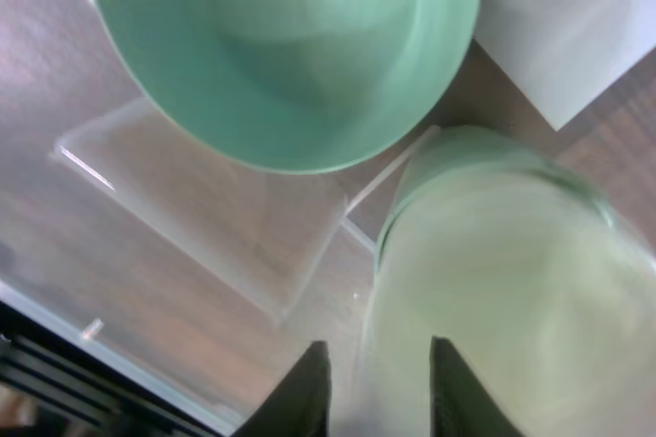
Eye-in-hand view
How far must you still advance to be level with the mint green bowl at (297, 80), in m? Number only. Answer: 0.109
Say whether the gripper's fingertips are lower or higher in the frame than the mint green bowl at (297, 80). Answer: lower
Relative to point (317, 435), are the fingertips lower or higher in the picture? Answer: higher
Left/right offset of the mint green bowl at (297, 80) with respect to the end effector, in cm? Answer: left 3.3
